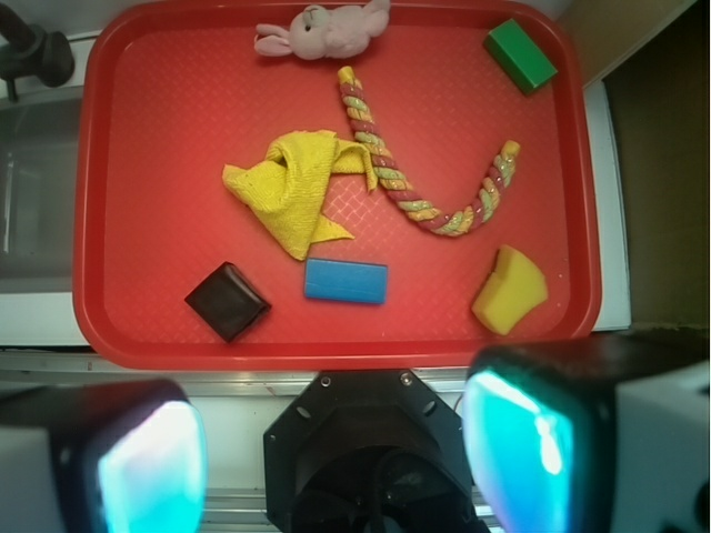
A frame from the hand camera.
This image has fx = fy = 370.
is there a red tray here
Format: JSON
Answer:
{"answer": true}
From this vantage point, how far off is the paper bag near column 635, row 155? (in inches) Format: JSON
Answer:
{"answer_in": null}
Along the viewing direction, how far away is the crumpled yellow cloth near column 296, row 190? (in inches) Format: JSON
Answer:
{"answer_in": 9.7}
